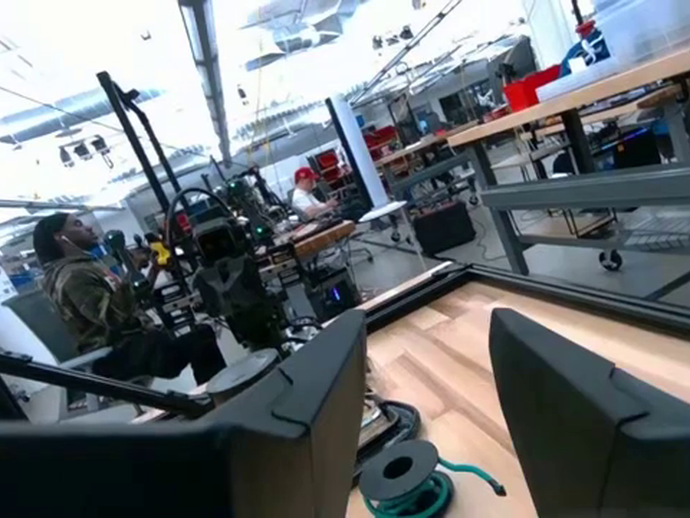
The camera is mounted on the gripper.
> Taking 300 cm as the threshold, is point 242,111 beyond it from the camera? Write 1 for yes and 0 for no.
1
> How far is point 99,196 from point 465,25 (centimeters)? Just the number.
458
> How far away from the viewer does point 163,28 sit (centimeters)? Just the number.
475
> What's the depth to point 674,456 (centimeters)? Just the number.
5
